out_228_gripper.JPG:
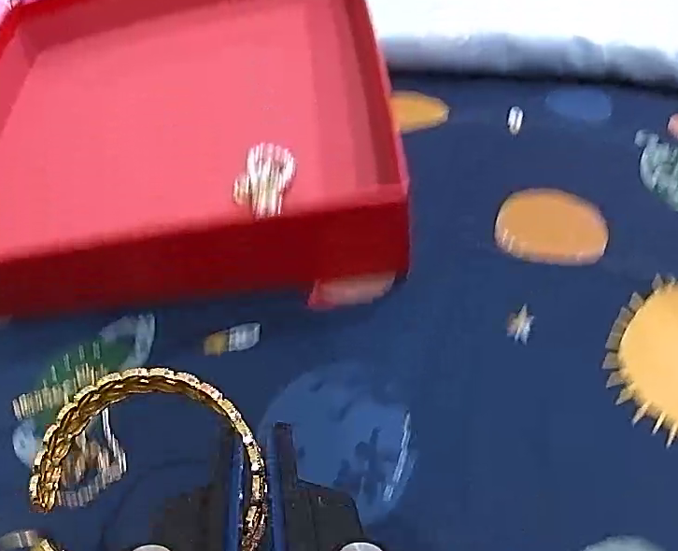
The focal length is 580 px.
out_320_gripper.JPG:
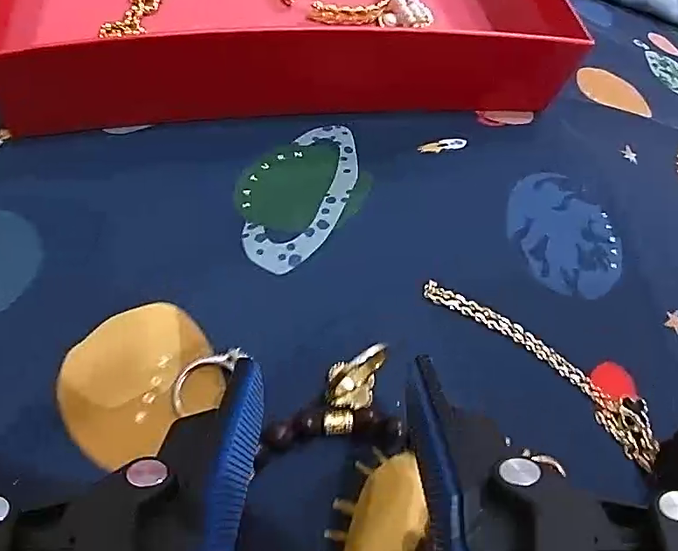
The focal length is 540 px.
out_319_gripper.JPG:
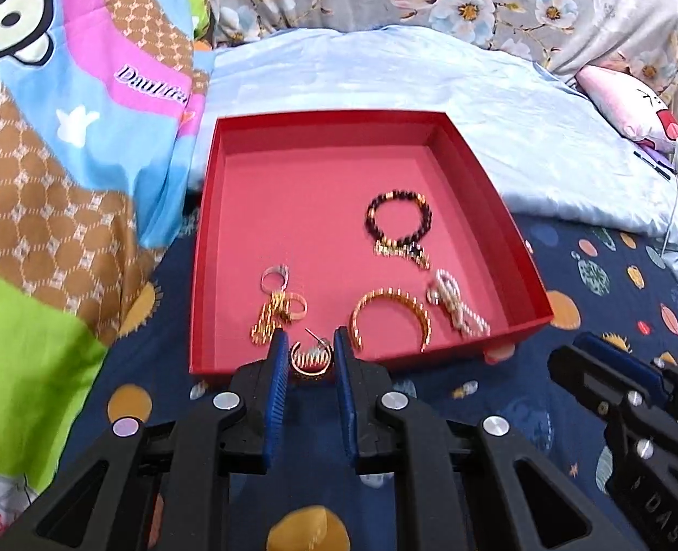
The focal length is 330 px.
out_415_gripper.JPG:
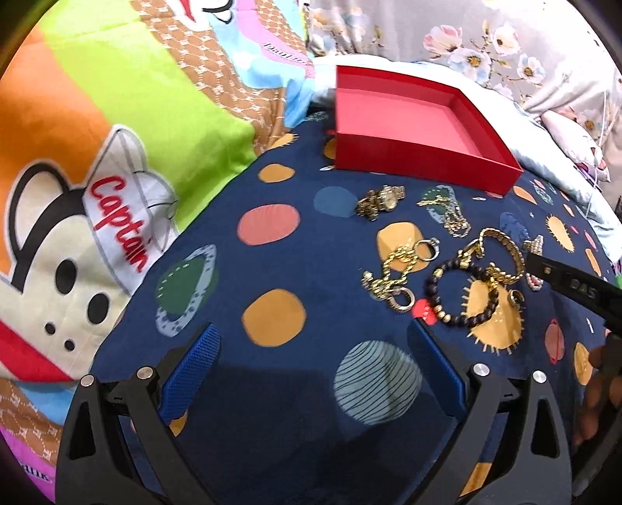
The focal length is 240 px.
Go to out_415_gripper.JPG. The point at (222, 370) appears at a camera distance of 113mm.
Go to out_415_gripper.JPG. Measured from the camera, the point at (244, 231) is 180mm away.
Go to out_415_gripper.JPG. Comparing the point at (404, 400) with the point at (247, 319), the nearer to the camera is the point at (404, 400).
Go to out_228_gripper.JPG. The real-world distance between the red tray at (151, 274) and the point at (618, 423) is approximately 176mm.
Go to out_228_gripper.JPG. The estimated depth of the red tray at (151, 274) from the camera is 212mm.
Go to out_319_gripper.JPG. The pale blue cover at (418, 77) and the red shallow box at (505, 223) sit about 523mm from each other.
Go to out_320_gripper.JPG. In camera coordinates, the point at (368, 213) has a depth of 181mm.
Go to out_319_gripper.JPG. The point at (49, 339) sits 158mm from the camera.
